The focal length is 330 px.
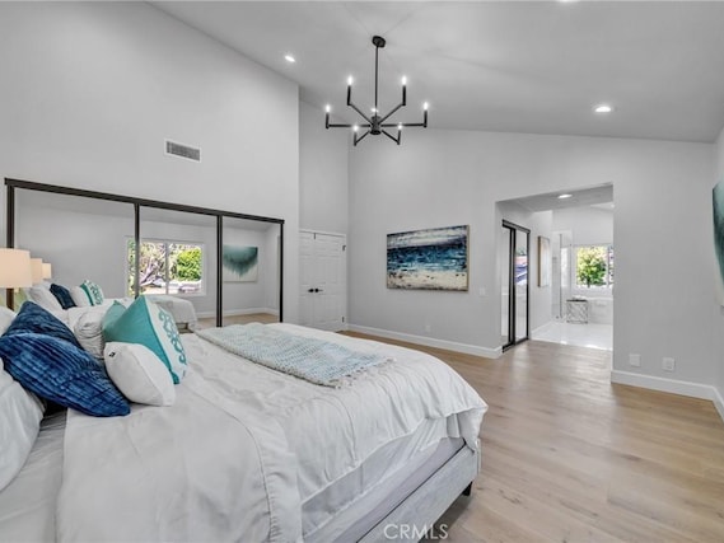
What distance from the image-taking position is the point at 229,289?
4.16m

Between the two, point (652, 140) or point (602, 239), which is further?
point (602, 239)

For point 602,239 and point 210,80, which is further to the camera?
point 602,239

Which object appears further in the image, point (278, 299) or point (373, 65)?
point (278, 299)

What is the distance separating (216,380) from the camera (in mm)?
1448

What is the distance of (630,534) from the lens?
163 centimetres

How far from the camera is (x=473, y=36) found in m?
2.58

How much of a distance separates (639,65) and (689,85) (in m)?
0.41

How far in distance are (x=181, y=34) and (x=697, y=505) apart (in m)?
5.84

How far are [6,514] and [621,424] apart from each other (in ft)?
11.9

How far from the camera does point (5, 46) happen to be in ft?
8.48

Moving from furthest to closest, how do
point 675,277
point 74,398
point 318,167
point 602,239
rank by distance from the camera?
point 602,239, point 318,167, point 675,277, point 74,398

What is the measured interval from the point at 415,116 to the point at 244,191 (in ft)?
8.44

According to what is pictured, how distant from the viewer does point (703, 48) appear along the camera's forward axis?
6.57 ft

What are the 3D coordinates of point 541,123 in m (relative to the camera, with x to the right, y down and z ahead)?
(2.03, -1.68, 3.83)

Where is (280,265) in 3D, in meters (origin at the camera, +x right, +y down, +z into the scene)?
(-1.19, -0.09, 4.65)

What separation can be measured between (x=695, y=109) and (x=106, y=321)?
4.24 metres

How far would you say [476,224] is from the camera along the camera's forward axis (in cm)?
482

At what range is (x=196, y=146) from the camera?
375 centimetres

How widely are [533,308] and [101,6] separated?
24.0 feet

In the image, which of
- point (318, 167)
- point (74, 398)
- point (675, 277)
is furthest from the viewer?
point (318, 167)

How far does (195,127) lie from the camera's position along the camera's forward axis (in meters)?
3.75

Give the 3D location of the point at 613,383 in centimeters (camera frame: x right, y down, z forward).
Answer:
(273, 122, 371)
